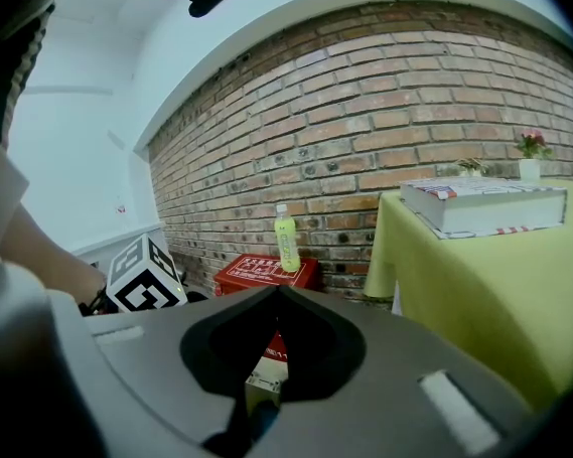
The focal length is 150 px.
The surface at (335, 171) has a depth from the camera of 0.44 m.
The surface at (180, 199) has a depth from the camera of 0.87 m.
The surface at (206, 261) has a depth from the camera of 0.92 m.
The surface at (315, 248) has a depth from the camera of 0.55 m.
